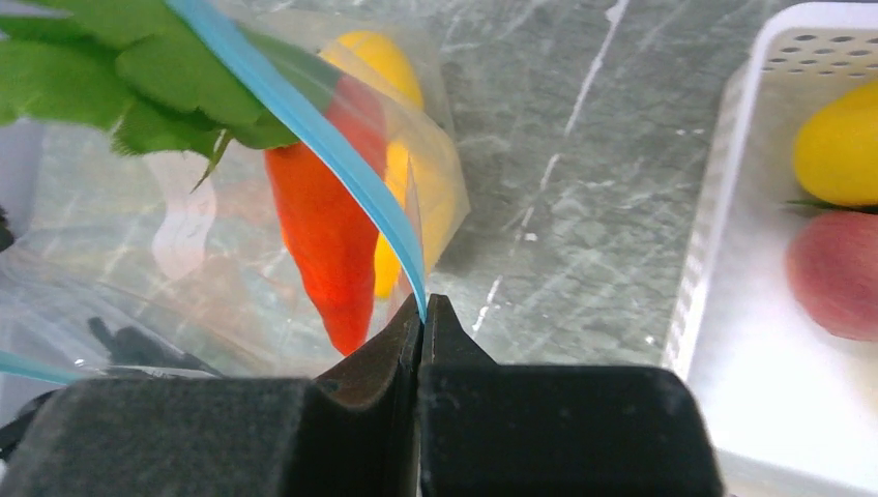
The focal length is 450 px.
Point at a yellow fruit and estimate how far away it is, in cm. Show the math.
Location: (837, 140)
Edge pixels: (835, 101), (835, 203)
Size in the image = 203 - 101 = 102 px
True size ≈ 5.5 cm
Distance = focal length · true size / size in the image = 450 · 5.5 / 102 = 24.3 cm
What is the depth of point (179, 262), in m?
0.44
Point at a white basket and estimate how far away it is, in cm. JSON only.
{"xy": [782, 380], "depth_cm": 29.7}
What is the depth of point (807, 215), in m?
0.28
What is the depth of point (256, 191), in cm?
40.5
